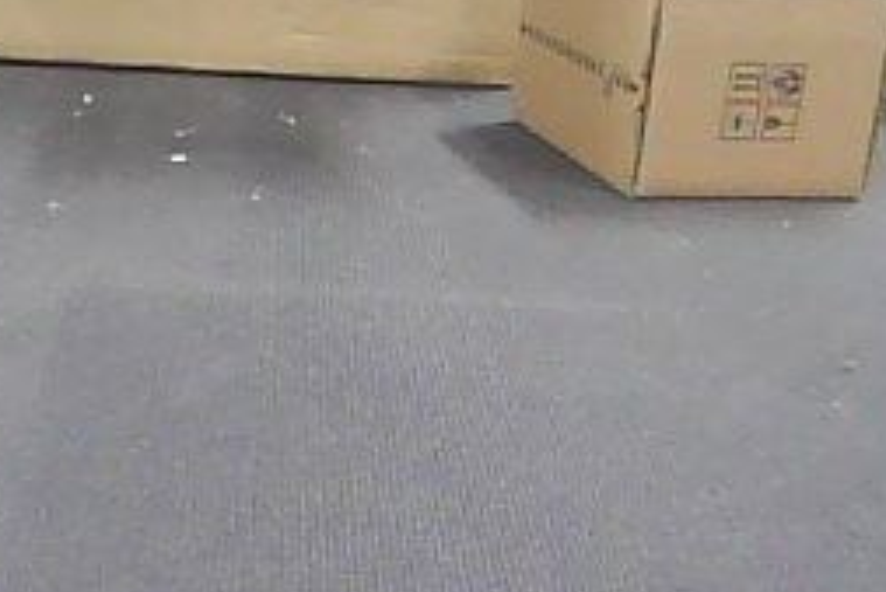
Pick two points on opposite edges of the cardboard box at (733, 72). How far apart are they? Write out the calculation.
Actual size: about 17.9 cm
Edges: (521, 61), (881, 81)
Size in pixels = sqrt((881 - 521)^2 + (81 - 61)^2) = 361 px
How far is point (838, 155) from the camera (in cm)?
76.6
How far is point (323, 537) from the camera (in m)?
0.454
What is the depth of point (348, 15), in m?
0.941
